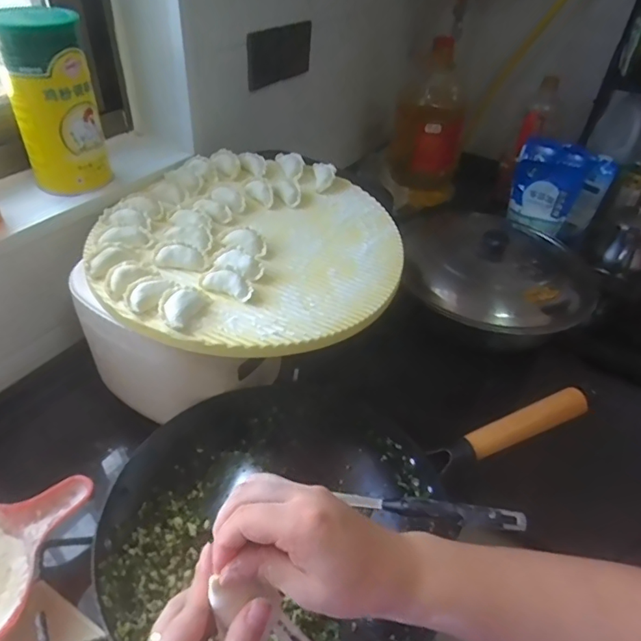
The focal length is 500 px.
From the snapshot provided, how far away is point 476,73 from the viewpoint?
3.947 feet

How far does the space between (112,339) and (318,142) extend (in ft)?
2.994

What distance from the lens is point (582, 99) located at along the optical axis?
1.041 meters

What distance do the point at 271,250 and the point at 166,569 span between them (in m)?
0.374

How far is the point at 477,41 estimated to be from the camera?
117.5 centimetres

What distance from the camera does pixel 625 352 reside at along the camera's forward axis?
0.821 m

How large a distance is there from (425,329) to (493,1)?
838 millimetres

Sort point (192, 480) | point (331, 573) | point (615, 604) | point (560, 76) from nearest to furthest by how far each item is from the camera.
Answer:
point (331, 573) → point (615, 604) → point (192, 480) → point (560, 76)

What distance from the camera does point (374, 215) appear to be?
70.2 cm

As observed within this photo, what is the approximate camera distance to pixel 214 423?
2.008ft

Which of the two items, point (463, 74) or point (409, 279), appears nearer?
point (409, 279)

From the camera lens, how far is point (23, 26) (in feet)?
1.813

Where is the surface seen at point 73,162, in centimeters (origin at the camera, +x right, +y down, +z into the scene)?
(-31.9, -20.5, 65.0)

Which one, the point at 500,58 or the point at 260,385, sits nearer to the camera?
the point at 260,385

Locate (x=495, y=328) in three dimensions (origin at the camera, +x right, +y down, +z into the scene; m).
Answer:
(0.252, 0.012, 0.723)

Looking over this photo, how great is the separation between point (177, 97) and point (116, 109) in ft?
0.381

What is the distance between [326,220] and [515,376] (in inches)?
15.77

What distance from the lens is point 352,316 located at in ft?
1.851

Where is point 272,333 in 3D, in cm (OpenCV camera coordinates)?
(-5.1, 1.3, 53.0)

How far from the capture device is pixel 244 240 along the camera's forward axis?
617 millimetres

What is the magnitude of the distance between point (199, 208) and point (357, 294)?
0.811 feet

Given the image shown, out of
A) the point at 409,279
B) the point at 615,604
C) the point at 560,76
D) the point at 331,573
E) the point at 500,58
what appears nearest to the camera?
the point at 331,573

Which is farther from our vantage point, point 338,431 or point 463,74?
point 463,74
